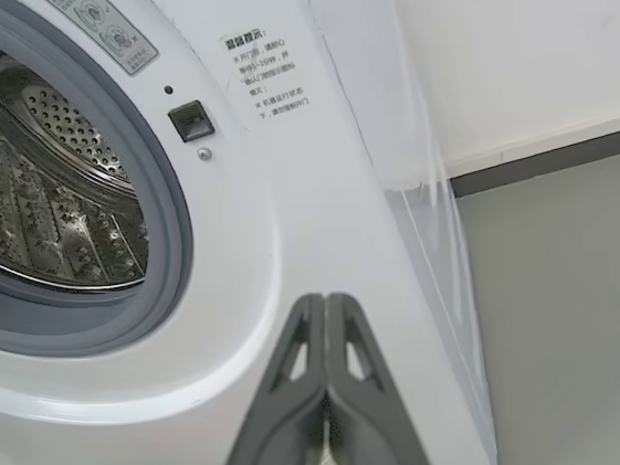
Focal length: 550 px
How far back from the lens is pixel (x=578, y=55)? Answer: 33.3 inches
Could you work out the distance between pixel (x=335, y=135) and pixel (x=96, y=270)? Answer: 21.5 inches
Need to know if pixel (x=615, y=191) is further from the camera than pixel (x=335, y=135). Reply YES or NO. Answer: YES
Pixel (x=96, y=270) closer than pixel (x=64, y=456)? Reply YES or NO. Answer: NO
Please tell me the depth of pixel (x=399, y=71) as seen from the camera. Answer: 22.6 inches
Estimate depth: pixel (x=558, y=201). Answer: 35.4 inches
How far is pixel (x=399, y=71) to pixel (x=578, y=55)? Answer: 16.9 inches
